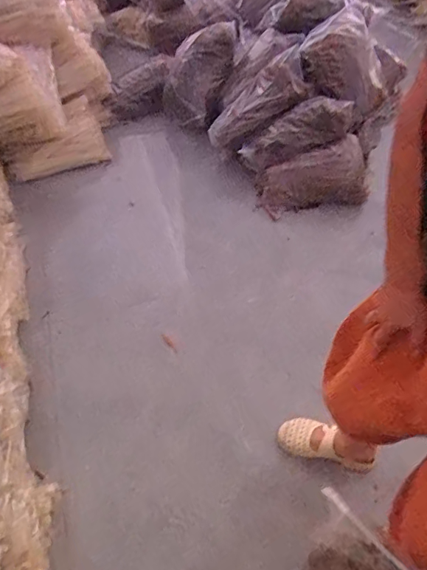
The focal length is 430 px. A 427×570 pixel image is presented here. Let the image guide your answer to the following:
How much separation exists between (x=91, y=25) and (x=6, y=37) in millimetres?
580

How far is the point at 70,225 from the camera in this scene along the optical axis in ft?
5.071

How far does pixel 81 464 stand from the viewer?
42.30 inches

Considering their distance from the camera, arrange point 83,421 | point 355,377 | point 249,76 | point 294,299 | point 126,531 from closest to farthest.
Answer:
point 355,377 → point 126,531 → point 83,421 → point 294,299 → point 249,76

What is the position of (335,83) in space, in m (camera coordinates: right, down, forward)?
(0.450, -0.741, 1.598)

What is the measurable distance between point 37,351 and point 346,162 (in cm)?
122.6

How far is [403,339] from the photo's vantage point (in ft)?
2.009

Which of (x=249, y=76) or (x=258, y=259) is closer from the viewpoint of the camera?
(x=258, y=259)

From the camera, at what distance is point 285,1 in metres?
1.744

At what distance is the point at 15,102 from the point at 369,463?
60.27 inches

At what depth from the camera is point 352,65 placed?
160.8 centimetres

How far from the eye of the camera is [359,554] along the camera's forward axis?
0.561 m

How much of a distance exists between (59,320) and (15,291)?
0.154 meters

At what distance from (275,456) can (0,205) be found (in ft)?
3.886

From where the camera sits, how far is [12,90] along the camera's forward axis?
144.3cm

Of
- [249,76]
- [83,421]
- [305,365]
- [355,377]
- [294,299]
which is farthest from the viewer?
[249,76]

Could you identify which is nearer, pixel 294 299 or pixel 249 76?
pixel 294 299

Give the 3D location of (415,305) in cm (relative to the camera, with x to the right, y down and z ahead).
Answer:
(26.5, 2.7, 57.0)

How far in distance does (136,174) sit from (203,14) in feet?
2.599

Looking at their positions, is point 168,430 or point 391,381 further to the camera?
point 168,430

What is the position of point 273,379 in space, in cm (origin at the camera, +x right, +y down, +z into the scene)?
(17.3, 27.0, 124.0)

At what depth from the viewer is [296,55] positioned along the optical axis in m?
1.607

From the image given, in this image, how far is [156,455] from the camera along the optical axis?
1.111 m
